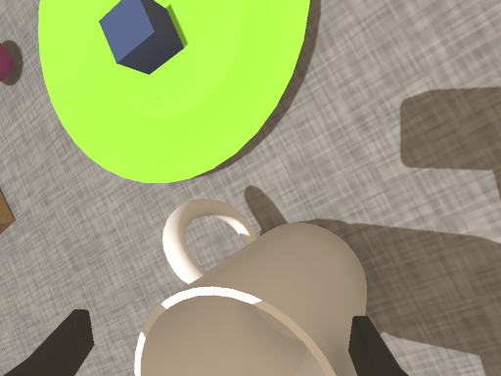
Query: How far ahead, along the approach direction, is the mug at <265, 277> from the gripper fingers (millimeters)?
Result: 16 mm
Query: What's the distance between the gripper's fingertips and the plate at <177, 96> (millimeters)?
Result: 180 mm
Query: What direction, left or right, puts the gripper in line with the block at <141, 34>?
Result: left
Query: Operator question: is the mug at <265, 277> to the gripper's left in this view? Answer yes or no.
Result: no
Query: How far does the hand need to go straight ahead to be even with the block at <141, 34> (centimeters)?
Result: 13.5 cm
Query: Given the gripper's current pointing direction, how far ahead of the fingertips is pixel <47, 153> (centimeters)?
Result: 20.8 cm
